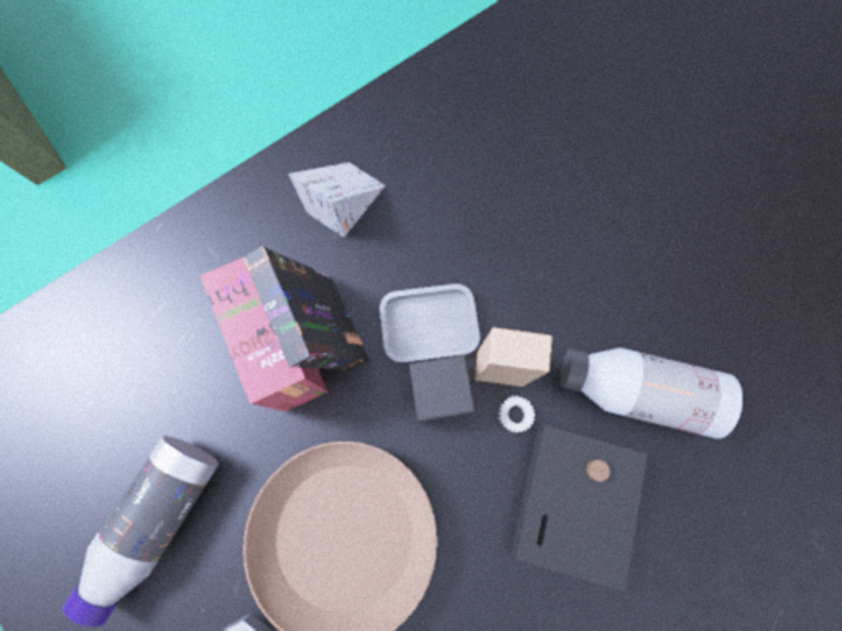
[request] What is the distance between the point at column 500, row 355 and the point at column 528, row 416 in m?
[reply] about 0.093 m
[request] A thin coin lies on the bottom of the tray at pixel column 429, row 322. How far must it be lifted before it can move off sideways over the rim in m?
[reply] about 0.009 m
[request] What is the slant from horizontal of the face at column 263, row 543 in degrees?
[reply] about 45 deg
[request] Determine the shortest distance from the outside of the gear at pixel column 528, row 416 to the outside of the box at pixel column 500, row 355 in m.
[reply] about 0.010 m
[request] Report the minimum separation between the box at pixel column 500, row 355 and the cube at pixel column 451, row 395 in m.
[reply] about 0.009 m
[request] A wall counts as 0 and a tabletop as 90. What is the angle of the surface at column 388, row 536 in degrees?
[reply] about 90 deg
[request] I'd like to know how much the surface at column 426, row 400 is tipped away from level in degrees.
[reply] about 0 deg
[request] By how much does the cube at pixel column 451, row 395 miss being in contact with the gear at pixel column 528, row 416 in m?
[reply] about 0.023 m
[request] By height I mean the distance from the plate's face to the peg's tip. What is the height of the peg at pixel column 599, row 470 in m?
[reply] about 0.007 m
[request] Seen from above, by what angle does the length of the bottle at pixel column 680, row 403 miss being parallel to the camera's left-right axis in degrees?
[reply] about 14 deg
